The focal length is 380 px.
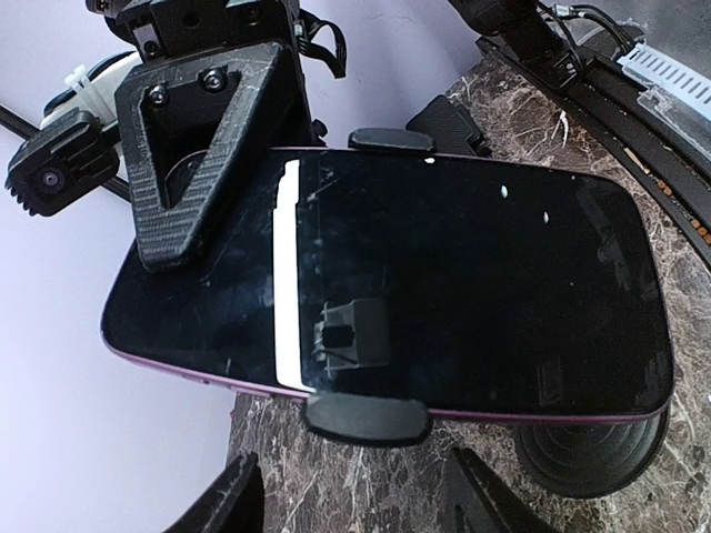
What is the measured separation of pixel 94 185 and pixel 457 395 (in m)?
0.17

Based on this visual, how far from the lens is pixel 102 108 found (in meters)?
0.14

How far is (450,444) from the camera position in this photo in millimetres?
285

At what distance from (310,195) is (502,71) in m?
0.53

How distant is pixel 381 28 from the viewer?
0.58 m

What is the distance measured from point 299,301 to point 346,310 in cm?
1.1

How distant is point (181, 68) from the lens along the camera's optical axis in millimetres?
107

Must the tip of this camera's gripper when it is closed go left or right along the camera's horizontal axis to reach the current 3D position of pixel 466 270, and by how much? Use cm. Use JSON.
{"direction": "right", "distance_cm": 2.4}

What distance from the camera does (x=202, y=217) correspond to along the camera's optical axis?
90 millimetres

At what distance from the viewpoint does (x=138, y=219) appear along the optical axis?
91 mm

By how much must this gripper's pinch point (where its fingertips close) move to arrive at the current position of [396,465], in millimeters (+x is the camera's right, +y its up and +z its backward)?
(43, -128, -224)

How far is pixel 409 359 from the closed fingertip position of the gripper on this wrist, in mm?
42

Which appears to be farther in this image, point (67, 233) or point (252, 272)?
point (67, 233)

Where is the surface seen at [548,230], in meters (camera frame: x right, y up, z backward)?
(0.049, 0.009, -0.084)

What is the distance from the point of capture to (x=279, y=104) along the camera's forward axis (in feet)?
0.35

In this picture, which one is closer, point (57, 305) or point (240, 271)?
point (240, 271)

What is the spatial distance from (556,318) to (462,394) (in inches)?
1.07

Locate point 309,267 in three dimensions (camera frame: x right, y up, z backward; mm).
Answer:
(-8, 0, -86)

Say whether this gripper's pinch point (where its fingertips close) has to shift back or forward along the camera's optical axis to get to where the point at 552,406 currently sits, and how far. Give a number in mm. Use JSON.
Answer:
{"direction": "back", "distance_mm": 27}

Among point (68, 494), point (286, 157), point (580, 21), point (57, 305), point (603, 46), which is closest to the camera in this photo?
point (286, 157)

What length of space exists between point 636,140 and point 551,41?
0.20 m

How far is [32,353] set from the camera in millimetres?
486

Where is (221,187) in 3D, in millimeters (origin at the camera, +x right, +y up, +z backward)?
(-32, 21, -94)

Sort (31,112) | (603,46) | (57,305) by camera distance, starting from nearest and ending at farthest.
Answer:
(603,46) → (57,305) → (31,112)

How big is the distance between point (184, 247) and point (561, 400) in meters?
0.09

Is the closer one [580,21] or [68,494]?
[580,21]

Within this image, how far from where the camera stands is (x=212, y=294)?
0.281ft
